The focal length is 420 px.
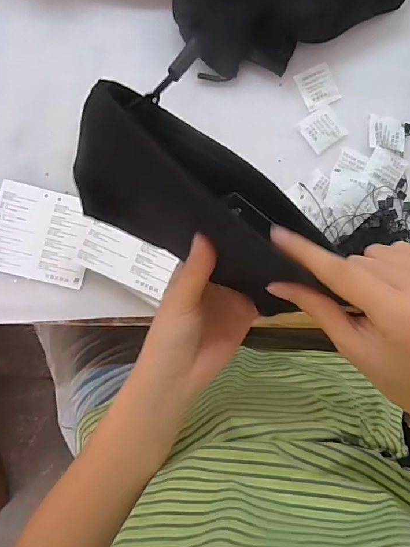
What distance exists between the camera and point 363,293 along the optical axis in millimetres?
212

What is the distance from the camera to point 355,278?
0.704ft

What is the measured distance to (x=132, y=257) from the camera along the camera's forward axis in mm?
408

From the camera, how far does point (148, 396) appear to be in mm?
298

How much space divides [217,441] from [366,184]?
0.924 ft

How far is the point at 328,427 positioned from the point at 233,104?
1.074 ft

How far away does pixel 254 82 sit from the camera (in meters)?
0.430

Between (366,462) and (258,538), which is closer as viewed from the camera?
(258,538)

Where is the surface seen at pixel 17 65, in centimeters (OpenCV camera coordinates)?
(-18.9, -21.3, 43.4)

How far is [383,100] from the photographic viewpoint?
42.4 centimetres

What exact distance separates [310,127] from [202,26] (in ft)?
0.491

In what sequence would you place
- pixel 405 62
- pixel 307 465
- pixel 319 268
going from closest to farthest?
pixel 319 268 < pixel 307 465 < pixel 405 62

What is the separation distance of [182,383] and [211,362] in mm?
25

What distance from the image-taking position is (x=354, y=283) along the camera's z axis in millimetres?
215

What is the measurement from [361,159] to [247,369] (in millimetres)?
248

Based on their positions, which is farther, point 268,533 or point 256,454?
point 256,454

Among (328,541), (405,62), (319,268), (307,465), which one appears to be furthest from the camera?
(405,62)

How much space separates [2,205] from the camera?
1.417 ft

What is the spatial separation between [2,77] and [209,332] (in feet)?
1.134

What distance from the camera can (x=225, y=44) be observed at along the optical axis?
0.421 metres

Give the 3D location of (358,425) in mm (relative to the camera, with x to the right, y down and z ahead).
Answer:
(139, 136, 373)

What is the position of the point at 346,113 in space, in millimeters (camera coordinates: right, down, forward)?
(152, -171, 426)

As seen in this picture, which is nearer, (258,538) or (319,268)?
(319,268)
